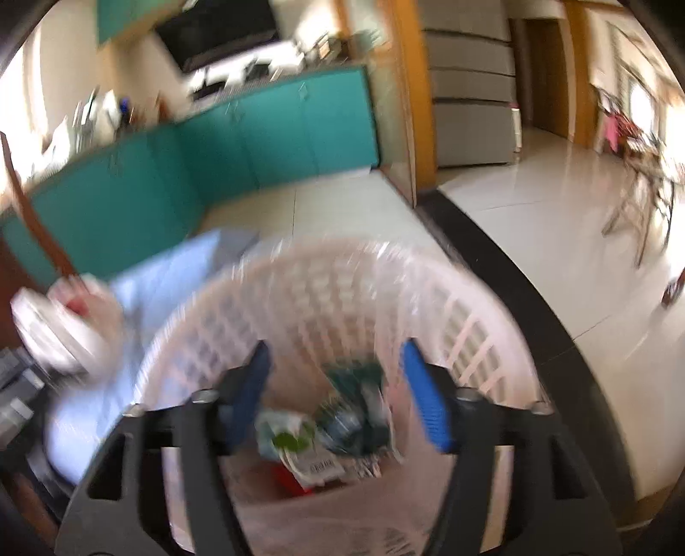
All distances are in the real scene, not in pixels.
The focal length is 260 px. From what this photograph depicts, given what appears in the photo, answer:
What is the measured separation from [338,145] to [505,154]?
4.298 feet

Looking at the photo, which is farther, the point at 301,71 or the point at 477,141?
the point at 477,141

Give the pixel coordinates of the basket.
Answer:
[471, 325]

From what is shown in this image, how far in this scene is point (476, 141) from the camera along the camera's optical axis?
4.975 feet

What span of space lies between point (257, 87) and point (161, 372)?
172.9 cm

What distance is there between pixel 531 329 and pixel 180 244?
1700mm

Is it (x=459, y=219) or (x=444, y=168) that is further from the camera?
(x=444, y=168)

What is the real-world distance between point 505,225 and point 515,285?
1.463 feet

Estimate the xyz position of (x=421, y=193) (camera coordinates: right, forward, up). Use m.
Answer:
(0.444, 1.316, 0.451)

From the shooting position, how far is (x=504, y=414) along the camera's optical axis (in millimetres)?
65

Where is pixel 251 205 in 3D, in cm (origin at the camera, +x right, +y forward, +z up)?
(-58.4, 165.4, 48.6)

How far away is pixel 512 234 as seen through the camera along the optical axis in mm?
1011

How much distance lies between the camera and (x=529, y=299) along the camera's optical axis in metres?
0.709

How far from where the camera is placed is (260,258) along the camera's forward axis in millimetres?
241

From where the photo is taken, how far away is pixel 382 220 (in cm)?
124.9

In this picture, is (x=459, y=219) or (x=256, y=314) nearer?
(x=256, y=314)

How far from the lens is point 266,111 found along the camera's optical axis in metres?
1.394

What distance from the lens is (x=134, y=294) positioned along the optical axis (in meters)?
0.340
